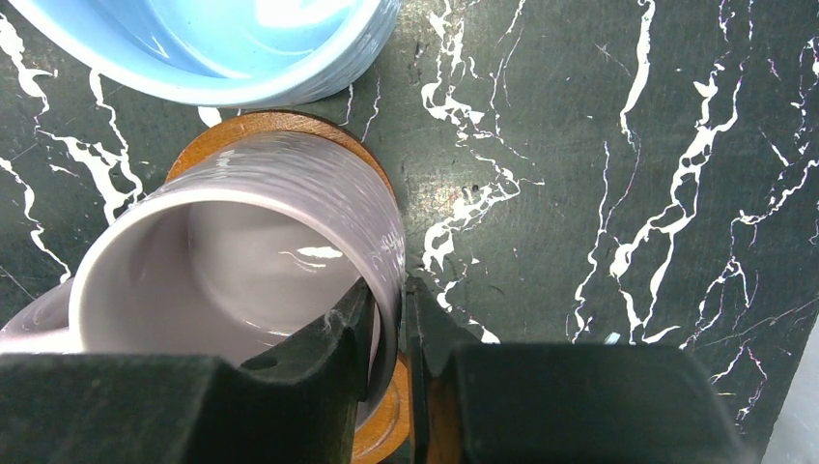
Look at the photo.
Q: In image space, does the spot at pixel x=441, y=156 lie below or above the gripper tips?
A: The spot at pixel x=441, y=156 appears above the gripper tips in the picture.
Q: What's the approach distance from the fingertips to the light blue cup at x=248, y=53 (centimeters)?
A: 8.6 cm in the pointing direction.
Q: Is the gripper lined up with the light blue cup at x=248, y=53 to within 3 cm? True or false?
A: False
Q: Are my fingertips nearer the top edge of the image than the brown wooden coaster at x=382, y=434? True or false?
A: True.
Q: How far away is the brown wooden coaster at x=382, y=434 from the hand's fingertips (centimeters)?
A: My estimate: 14.3 cm.
